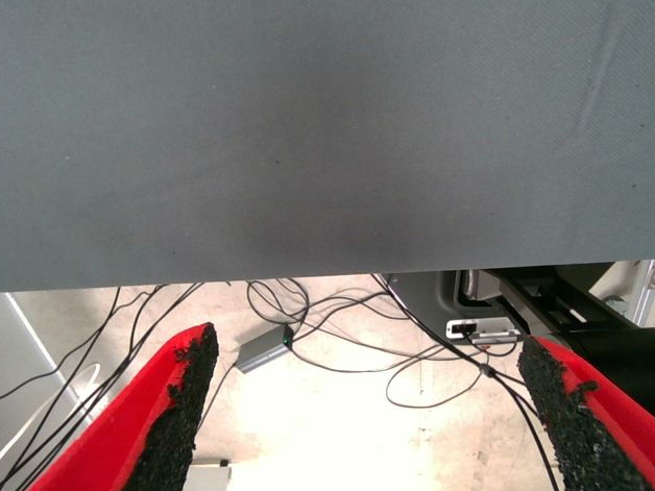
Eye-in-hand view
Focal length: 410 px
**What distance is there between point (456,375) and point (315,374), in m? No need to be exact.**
About 0.53m.

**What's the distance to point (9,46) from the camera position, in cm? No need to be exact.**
Its depth is about 16cm.

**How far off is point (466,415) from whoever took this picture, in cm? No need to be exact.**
The camera is 164cm from point (466,415).

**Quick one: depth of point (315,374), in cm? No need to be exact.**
Point (315,374) sits about 152cm away.

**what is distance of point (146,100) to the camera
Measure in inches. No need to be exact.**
It's about 7in away.

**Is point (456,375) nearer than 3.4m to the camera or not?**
yes

